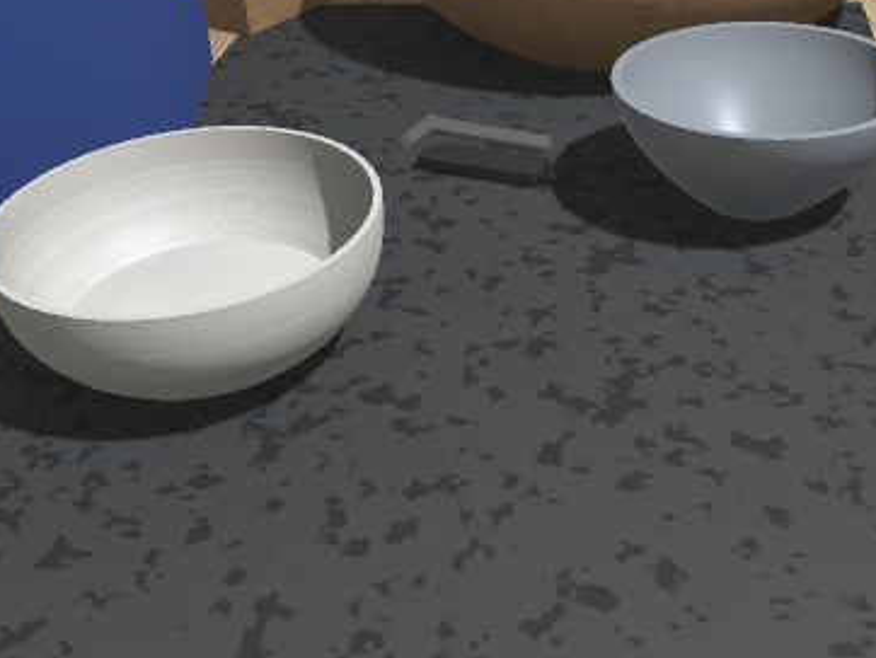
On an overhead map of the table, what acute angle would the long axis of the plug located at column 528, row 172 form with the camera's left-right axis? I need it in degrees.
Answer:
25°
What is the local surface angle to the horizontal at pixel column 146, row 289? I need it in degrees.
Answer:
0°
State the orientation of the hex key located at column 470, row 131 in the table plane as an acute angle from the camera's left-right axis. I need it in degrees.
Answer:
29°
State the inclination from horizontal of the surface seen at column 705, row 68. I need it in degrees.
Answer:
64°
